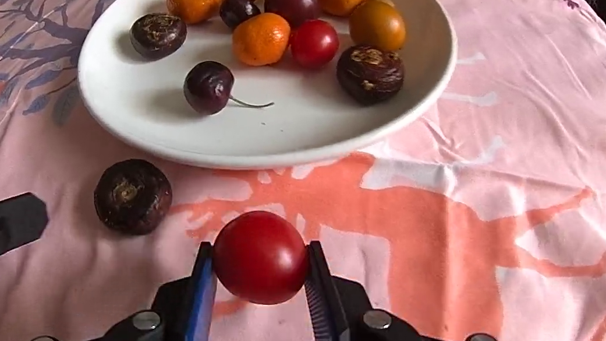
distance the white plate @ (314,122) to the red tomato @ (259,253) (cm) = 10.6
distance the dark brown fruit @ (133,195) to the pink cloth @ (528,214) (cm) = 20.5
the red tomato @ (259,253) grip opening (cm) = 3.0
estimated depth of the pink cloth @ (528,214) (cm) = 15.1
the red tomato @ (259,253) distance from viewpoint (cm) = 10.8
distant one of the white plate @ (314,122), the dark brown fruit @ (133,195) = white plate
